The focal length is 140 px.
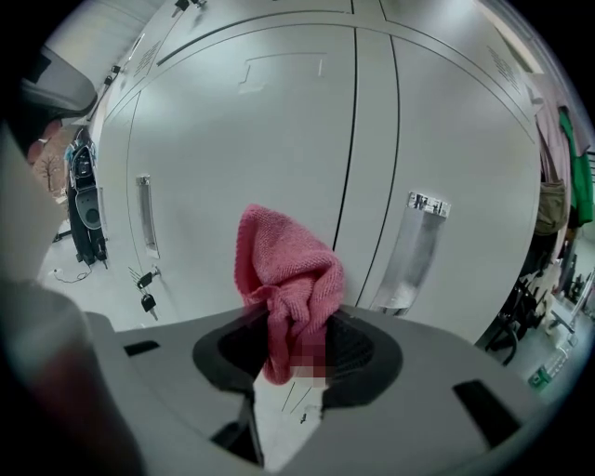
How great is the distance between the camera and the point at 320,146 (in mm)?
80

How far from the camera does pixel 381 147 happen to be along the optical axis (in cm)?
7.4

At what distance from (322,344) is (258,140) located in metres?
0.15

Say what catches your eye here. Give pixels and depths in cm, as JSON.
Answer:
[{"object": "cloth", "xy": [284, 270], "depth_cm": 9.5}, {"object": "locker door", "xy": [251, 139], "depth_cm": 8.5}]

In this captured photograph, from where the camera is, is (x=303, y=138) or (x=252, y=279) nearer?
(x=303, y=138)

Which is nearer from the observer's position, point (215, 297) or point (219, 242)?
point (219, 242)

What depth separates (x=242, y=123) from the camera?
0.08 meters

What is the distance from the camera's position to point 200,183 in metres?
0.10

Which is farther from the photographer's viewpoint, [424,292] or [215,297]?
[215,297]

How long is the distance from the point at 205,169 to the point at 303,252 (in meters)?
0.10

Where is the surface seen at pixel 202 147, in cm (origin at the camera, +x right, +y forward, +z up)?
(-7.9, 9.1, 7.3)

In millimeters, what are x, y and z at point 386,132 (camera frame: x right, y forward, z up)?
(58, 70, 68)

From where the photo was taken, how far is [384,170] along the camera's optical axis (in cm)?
7.8

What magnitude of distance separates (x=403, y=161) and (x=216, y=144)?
5.39 inches

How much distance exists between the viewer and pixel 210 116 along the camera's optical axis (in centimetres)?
8.3

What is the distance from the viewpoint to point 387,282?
0.325ft

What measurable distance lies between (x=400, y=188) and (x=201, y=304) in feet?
0.76

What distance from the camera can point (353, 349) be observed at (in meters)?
0.06
